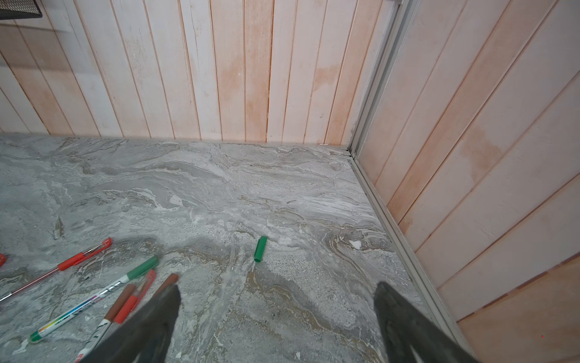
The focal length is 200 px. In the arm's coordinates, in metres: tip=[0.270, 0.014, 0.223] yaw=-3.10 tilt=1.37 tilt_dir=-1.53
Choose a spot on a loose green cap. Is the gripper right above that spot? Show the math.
Loose green cap: at (260, 249)
Where the gripper would land: below the image
Error right in the image ≈ -0.022 m
Error up in the image ≈ 0.160 m
Image right, in the arm's axes = (cos(yaw), sin(yaw)) = (cos(-3.10), sin(-3.10)) = (-0.999, -0.042)
Image up, in the arm's axes = (-sin(yaw), cos(yaw)) = (0.042, -0.999)
Move = error right × image right + error up × image up = -0.022 × (-0.999, -0.042) + 0.160 × (0.042, -0.999) = (0.029, -0.159) m
Target = tip + move = (0.270, 0.014) + (0.029, -0.159) = (0.299, -0.145) m
Distance to move = √(0.029² + (-0.159)²) = 0.162 m
Lined up (within 0.02 m)? 0.162 ≥ 0.02, so no
